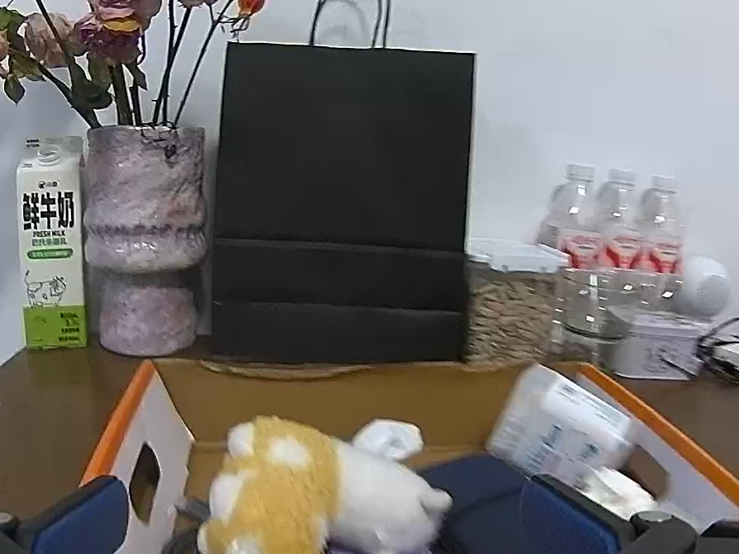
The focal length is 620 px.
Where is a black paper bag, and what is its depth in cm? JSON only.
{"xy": [343, 205], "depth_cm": 60.3}
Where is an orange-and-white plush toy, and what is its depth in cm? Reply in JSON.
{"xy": [297, 485], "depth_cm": 27.9}
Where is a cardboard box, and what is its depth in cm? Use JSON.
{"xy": [132, 411], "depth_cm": 34.7}
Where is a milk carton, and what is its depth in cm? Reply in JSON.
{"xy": [49, 246], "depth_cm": 61.8}
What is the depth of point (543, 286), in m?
0.627
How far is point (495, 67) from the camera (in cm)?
66.6
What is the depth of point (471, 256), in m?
0.620
